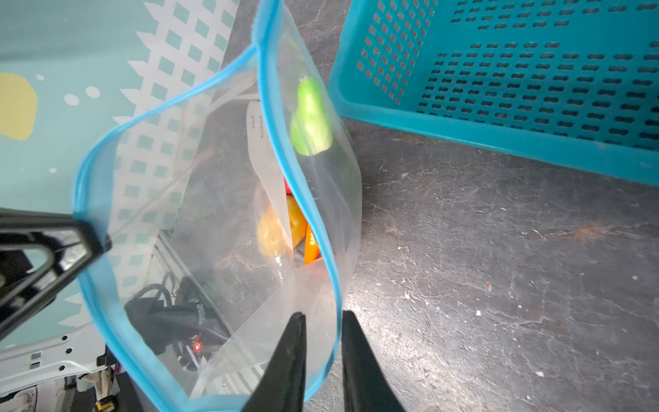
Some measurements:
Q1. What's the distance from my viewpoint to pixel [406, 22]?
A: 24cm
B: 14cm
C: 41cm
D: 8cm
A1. A: 24cm

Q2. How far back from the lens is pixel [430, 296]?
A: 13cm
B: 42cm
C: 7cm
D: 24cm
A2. D: 24cm

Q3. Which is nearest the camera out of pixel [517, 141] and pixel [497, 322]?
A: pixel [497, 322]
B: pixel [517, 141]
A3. B: pixel [517, 141]

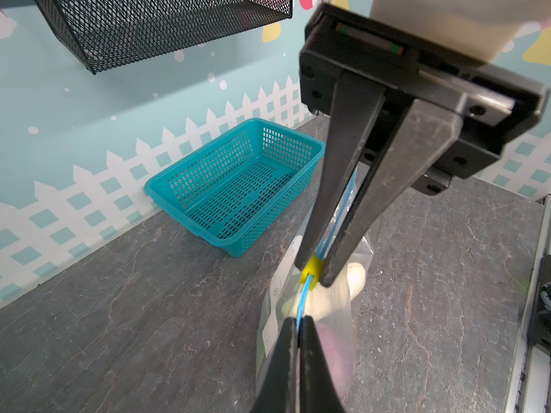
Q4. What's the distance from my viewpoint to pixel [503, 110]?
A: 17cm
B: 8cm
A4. B: 8cm

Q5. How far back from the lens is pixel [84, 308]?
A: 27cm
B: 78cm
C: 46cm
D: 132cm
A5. C: 46cm

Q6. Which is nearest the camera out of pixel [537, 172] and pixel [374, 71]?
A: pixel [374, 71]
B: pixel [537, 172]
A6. A: pixel [374, 71]

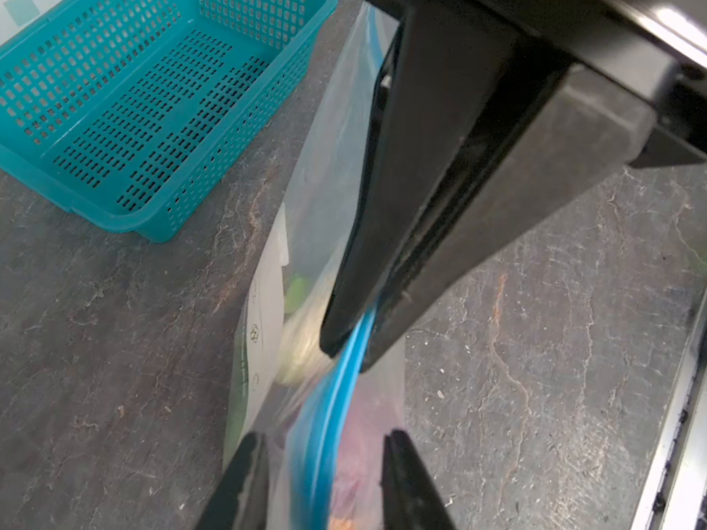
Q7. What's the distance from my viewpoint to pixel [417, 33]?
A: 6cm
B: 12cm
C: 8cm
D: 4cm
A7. C: 8cm

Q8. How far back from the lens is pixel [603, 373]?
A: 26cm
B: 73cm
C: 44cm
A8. C: 44cm

